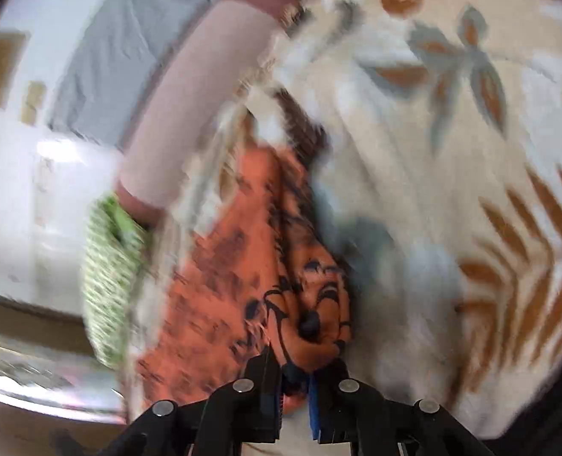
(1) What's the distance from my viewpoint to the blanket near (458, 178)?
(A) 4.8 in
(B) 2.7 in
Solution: A
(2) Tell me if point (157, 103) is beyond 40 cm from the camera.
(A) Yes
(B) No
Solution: A
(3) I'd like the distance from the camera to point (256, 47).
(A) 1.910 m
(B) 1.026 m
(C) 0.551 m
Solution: C
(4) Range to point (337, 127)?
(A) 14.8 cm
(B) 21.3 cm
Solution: B
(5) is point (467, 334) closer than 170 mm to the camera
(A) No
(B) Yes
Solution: B
